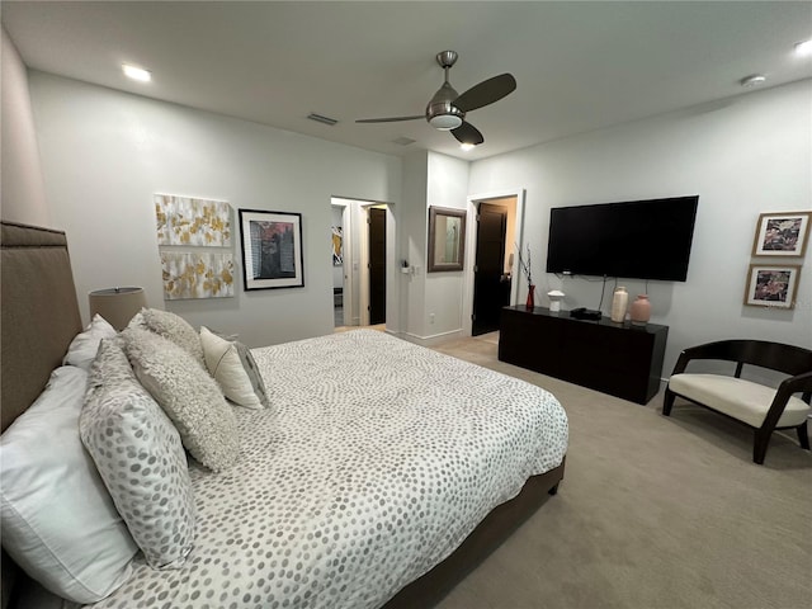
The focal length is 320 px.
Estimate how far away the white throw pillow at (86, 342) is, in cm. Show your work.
Edge pixels: (102, 316), (64, 365)
True span ≈ 25.8 cm
Span in the image = √((102 - 64)² + (365 - 316)²) = 62 px
Distance = focal length · true span / span in the image = 320 · 25.8 / 62 = 133.2 cm
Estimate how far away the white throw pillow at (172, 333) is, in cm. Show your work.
Edge pixels: (141, 311), (203, 353)
True span ≈ 34.8 cm
Span in the image = √((203 - 141)² + (353 - 311)²) = 75 px
Distance = focal length · true span / span in the image = 320 · 34.8 / 75 = 148.5 cm
